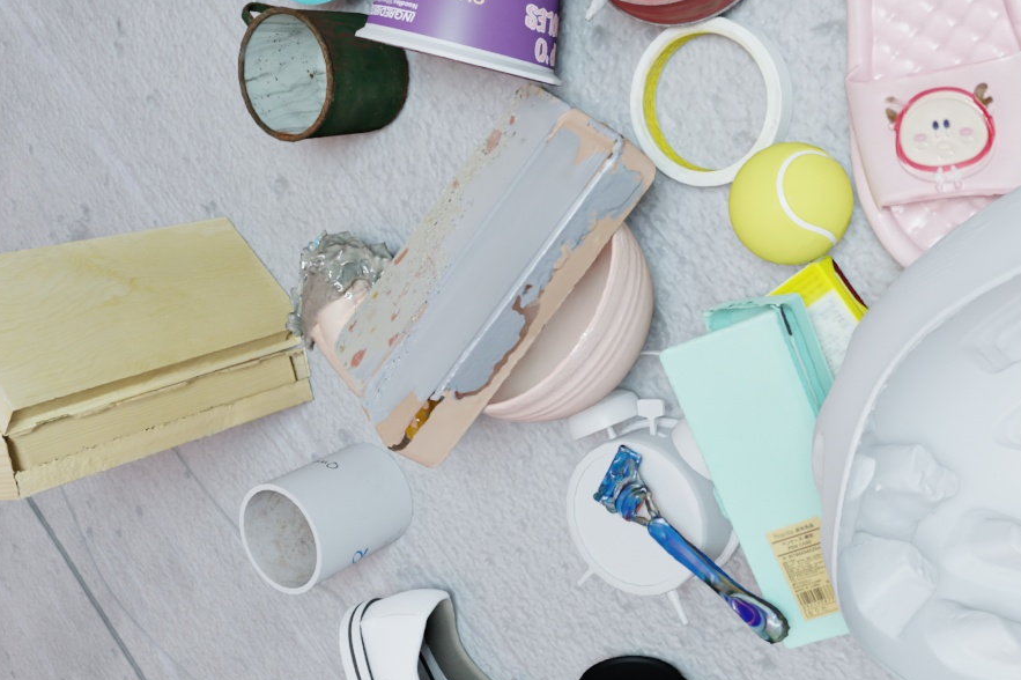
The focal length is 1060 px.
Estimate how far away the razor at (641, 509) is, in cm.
59.3
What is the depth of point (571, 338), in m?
0.600
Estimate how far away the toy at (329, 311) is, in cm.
74.3
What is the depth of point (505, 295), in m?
0.605
